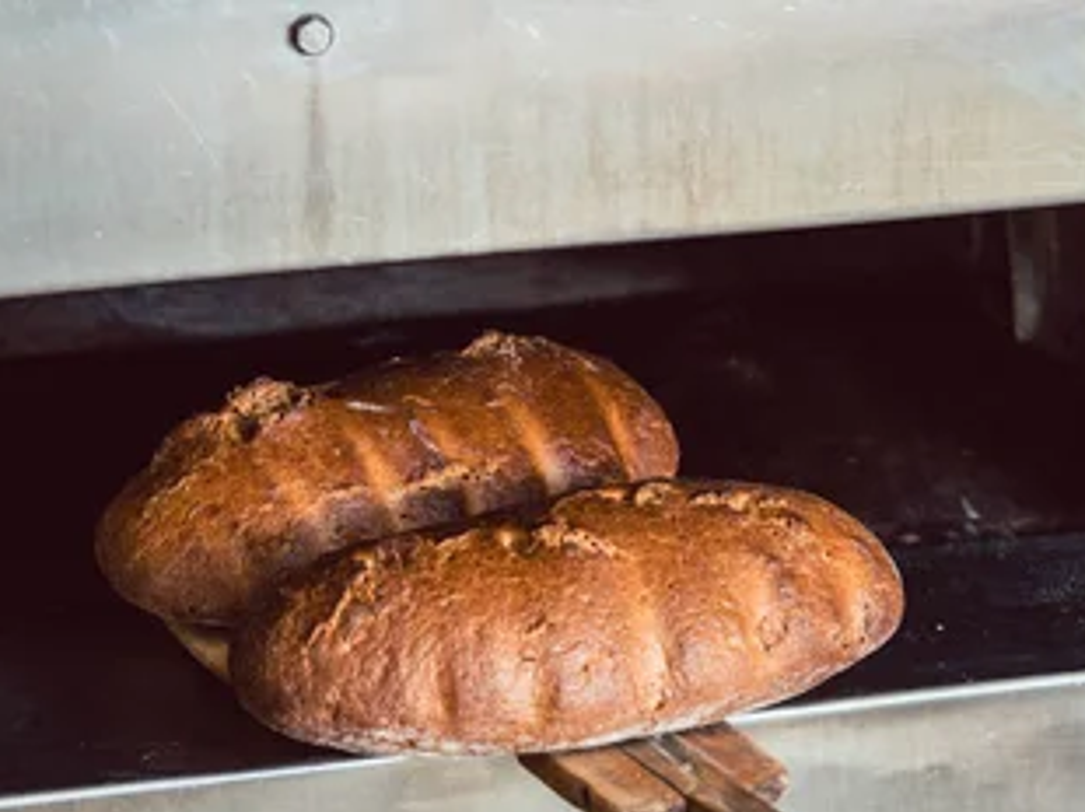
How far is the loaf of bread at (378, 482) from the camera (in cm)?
258.1
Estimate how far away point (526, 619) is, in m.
2.47
